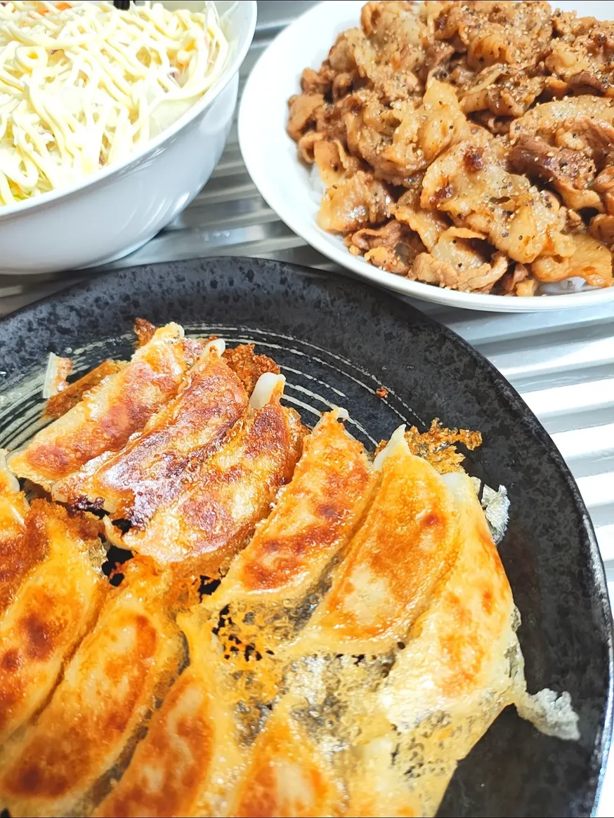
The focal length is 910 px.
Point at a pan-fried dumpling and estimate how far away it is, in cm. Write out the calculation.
Position in the image: (389, 559)
Edge pixels: (348, 652), (430, 465)
Size in the image = sqrt((430 - 348)^2 + (652 - 465)^2) = 204 px
Real size ≈ 7.4 cm
Depth = focal length * real size / size in the image = 910 * 7.4 / 204 = 33.0 cm
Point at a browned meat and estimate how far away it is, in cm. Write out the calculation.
Position in the image: (493, 201)
Edge pixels: (437, 158), (570, 254)
Size in the image = sqrt((570 - 437)^2 + (254 - 158)^2) = 164 px
Real size ≈ 7.2 cm
Depth = focal length * real size / size in the image = 910 * 7.2 / 164 = 40.0 cm
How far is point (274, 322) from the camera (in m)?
0.42
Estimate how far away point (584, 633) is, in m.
0.32
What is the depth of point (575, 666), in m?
0.32
